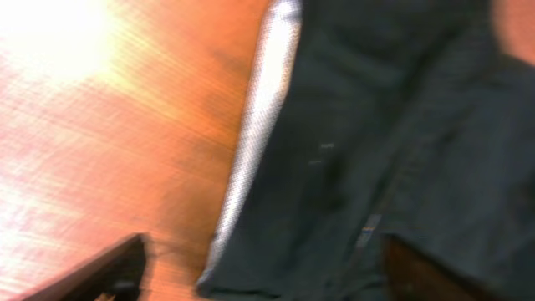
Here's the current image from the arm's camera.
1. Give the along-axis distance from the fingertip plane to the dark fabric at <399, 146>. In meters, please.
0.145 meters
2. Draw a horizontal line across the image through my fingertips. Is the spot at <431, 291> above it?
no
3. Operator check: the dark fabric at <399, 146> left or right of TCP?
right
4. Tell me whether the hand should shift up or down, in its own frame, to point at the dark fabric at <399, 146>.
down
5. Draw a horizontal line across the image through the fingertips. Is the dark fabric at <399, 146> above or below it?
above
